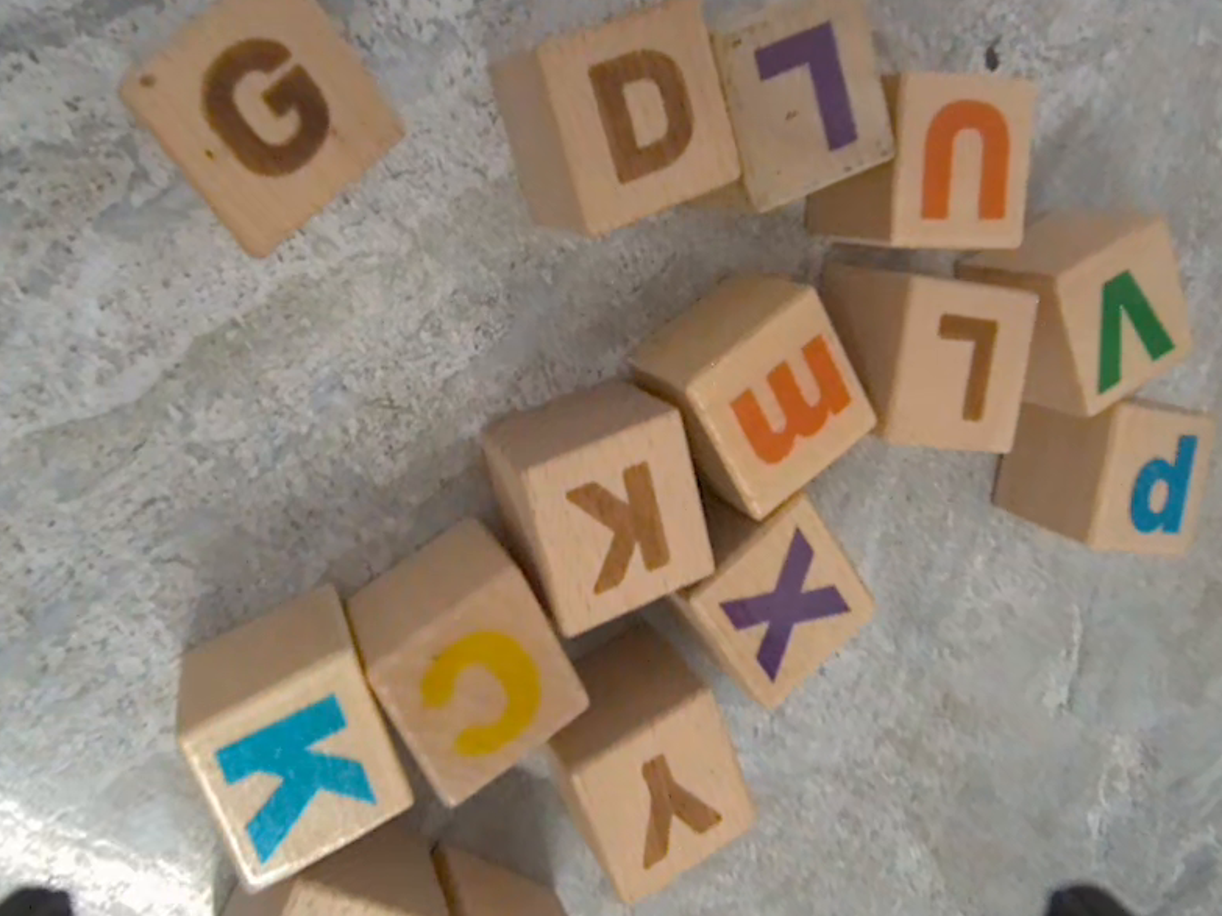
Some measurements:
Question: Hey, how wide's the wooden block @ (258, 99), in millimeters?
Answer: I'd say 30 mm.

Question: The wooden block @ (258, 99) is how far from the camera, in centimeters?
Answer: I'd estimate 15.1 cm.

